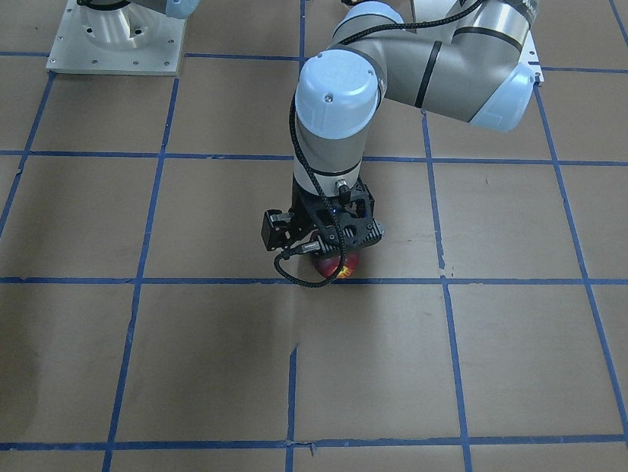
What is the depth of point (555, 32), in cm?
116.6
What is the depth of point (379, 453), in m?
0.735
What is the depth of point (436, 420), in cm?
75.9
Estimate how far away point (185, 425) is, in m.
0.739
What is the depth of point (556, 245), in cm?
90.5
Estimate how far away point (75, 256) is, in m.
0.861
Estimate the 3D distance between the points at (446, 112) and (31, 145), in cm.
77.2
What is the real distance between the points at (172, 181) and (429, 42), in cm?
56.1
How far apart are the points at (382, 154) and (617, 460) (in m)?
0.598
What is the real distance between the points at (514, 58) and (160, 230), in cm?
62.2
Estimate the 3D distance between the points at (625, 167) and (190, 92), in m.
0.842
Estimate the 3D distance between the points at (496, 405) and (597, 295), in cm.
25.8
